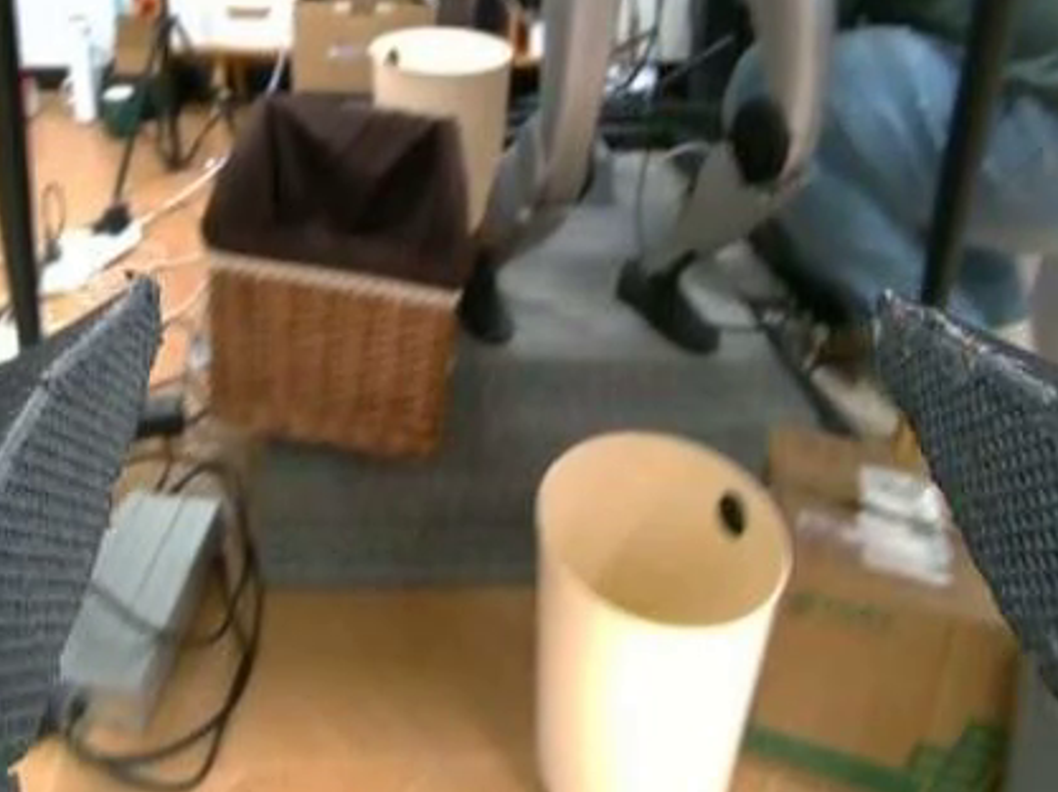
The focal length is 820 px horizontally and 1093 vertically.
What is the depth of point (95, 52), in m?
2.46
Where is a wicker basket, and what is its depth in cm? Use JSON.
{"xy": [338, 313], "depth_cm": 100.3}
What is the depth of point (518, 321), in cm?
135.5
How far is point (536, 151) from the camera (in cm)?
108.4
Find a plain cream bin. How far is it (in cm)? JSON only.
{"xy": [650, 630], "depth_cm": 66.8}
